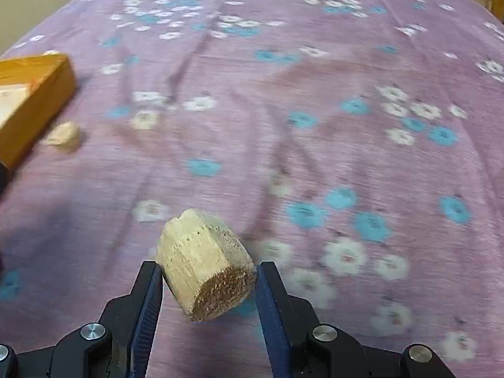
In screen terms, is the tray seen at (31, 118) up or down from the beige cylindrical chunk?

up

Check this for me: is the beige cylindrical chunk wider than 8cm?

no

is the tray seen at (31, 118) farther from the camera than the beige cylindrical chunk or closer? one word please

farther

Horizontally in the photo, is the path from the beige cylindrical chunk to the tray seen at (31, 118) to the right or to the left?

left

